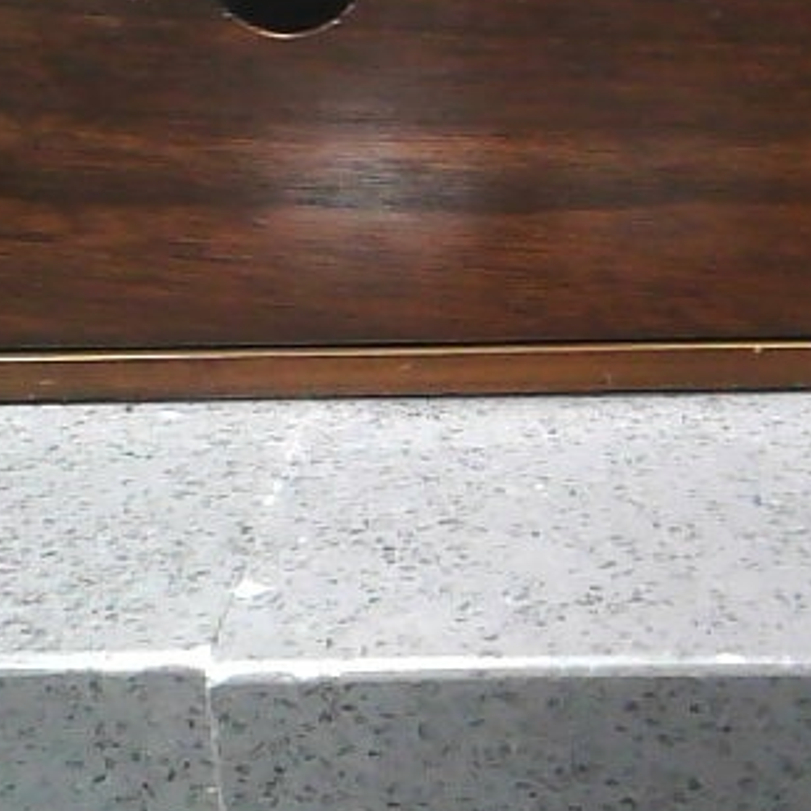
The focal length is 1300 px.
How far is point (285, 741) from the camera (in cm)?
24.2
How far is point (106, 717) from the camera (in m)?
0.244
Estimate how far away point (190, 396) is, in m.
0.345
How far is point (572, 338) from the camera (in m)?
0.344
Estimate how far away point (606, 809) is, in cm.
24.8
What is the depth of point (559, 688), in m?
0.239
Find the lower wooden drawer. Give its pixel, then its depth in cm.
(82, 151), 32.2 cm
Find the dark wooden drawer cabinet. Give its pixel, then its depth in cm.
(720, 93), 31.9 cm
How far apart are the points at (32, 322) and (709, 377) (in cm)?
17.8
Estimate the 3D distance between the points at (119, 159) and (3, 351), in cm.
6.3
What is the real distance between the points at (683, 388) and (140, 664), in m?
0.163
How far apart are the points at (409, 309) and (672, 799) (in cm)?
15.0
